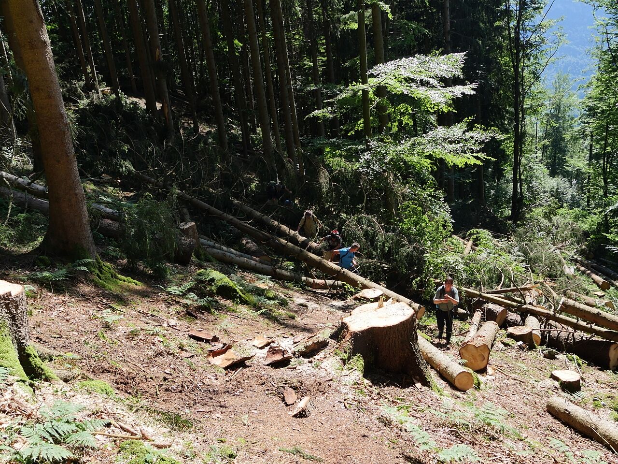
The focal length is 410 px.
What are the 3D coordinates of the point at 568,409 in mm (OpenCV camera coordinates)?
(3626, 2479, 5773)

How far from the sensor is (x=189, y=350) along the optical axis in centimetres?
519

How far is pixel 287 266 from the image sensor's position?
10984mm

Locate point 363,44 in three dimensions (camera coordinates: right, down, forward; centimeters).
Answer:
(177, -610, 1344)

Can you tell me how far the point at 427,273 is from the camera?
10.6m

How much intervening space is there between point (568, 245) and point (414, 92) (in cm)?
1021

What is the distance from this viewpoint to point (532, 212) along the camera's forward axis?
21109 millimetres

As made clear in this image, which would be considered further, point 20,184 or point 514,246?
point 514,246

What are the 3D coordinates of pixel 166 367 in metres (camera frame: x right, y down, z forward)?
(-1.60, 1.52, 4.64)

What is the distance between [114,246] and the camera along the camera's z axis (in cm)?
779

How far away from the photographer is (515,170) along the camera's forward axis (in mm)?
21828

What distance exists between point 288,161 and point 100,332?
10166 millimetres

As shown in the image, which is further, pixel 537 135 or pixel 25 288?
pixel 537 135

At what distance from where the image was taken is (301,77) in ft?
78.6

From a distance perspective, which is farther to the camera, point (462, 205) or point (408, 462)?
point (462, 205)

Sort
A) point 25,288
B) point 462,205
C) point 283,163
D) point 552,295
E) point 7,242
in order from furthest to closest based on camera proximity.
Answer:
point 462,205 → point 283,163 → point 552,295 → point 7,242 → point 25,288

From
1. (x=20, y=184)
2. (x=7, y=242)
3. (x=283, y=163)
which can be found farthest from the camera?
(x=283, y=163)

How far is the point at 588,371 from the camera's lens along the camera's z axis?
8.23m

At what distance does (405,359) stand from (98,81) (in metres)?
18.6

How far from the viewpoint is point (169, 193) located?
971 centimetres

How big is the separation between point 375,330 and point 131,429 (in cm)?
315

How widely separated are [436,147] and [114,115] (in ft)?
32.7

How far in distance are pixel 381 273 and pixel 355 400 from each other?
663 centimetres
